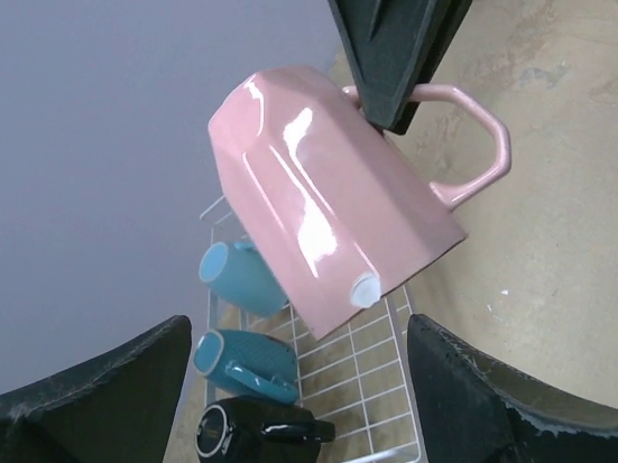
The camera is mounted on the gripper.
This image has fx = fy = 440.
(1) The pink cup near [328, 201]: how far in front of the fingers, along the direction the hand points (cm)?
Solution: Something like 4.4 cm.
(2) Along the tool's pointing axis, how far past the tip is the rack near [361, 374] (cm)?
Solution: 15.9 cm along the approach axis.
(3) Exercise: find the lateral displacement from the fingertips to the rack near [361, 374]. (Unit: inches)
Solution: I'd say 2.2 in right.
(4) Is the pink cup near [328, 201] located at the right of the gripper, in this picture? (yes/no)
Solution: Yes.
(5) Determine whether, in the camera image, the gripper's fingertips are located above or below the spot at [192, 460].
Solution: In the camera image, the gripper's fingertips are above the spot at [192, 460].
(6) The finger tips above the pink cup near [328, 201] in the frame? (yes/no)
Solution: No.
